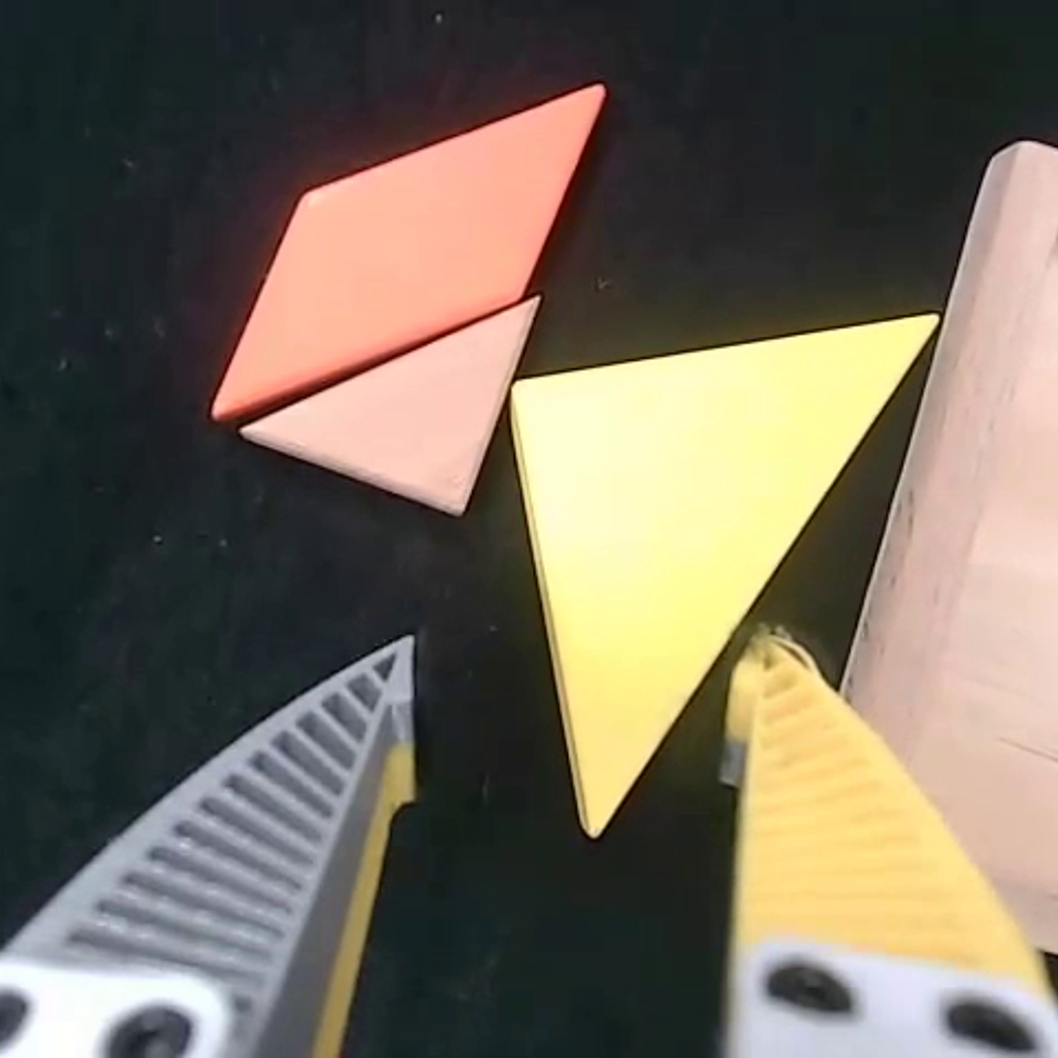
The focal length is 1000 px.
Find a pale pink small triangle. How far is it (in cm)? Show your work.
Position in the image: (415, 411)
Endpoints: (388, 361), (456, 514)
Size in the image = √((456 − 388)² + (514 − 361)²) = 167 px
True size ≈ 2.4 cm
Depth = focal length × true size / size in the image = 1000 × 2.4 / 167 = 14.4 cm
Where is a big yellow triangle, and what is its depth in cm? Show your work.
Position in the image: (675, 508)
Endpoints: (512, 409), (768, 578)
Size in the image = √((768 − 512)² + (578 − 409)²) = 307 px
True size ≈ 4.5 cm
Depth = focal length × true size / size in the image = 1000 × 4.5 / 307 = 14.7 cm
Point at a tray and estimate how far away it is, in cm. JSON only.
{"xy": [1050, 554], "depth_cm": 15.9}
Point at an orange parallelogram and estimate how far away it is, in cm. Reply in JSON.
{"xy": [413, 245], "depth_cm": 14.4}
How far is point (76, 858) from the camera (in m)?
0.15
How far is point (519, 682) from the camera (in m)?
0.15
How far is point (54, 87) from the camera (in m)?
0.15
